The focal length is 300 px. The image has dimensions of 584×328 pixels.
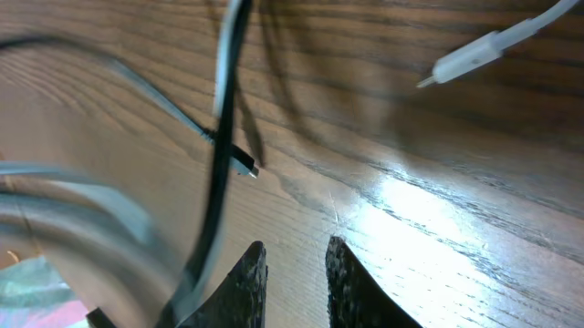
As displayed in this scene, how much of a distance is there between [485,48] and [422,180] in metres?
0.049

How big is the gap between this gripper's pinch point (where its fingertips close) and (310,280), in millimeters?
81

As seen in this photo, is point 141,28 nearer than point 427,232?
No

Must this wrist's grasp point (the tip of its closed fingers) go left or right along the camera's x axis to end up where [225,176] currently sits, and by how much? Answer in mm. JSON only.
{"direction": "left", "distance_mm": 39}

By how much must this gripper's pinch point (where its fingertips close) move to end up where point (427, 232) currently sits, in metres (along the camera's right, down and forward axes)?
(0.056, -0.007, 0.024)

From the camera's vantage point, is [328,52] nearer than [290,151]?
Yes

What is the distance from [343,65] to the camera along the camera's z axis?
0.388ft

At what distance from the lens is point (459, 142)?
0.334 feet

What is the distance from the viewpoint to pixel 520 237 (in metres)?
0.099

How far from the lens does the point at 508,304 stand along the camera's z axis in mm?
108

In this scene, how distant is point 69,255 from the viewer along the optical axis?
0.536 meters

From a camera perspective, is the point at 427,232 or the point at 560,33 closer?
the point at 560,33

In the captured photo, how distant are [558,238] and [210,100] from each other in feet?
0.543

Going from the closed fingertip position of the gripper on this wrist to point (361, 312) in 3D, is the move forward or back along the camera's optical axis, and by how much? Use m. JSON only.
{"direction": "back", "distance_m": 0.039}

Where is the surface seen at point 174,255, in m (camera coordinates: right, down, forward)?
(-0.103, 0.084, 0.266)

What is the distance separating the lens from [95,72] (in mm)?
251

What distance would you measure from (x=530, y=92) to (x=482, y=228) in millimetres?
48

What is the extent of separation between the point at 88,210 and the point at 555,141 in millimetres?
458

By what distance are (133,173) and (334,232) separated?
0.663 feet

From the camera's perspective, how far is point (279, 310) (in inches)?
7.69

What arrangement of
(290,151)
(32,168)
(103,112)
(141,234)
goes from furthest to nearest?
(32,168)
(141,234)
(103,112)
(290,151)

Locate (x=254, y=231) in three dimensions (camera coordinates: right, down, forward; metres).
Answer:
(-0.022, 0.043, 0.186)

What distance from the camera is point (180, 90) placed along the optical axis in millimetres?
187

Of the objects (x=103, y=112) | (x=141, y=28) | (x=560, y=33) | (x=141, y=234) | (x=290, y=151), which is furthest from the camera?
(x=141, y=234)

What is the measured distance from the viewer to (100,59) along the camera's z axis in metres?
0.238

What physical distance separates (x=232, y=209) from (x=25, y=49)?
0.348 meters

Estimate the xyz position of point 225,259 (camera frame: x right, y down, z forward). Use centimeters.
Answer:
(-4.6, 7.0, 21.5)
